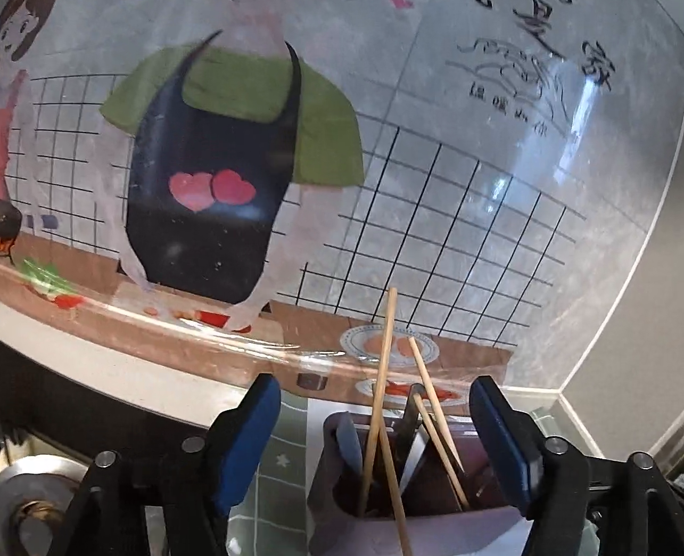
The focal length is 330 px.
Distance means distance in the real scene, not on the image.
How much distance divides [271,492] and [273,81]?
35.3 centimetres

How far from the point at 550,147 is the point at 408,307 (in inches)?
8.97

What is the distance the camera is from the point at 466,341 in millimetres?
362

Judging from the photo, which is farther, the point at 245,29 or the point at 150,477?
the point at 245,29

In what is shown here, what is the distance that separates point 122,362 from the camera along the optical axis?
12.57 inches

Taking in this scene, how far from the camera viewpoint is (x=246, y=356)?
34.3 centimetres

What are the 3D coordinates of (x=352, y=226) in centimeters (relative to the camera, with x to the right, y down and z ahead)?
(0.9, -4.7, 29.7)

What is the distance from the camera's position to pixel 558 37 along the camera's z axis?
0.682ft

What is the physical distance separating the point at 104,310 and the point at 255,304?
0.648ft

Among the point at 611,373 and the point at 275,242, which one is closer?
the point at 275,242

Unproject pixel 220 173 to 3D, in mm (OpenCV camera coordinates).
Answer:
(-110, -93, 269)

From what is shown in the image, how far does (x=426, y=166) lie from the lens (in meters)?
0.274

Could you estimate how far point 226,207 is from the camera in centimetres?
28.3

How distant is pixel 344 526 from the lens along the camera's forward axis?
158 millimetres

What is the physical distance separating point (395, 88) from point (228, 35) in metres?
0.156

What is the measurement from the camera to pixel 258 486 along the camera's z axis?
0.783 feet

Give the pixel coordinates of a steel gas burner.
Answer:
(26, 510)

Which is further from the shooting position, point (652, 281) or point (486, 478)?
point (652, 281)

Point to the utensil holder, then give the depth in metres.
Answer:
[456, 535], 0.183 metres
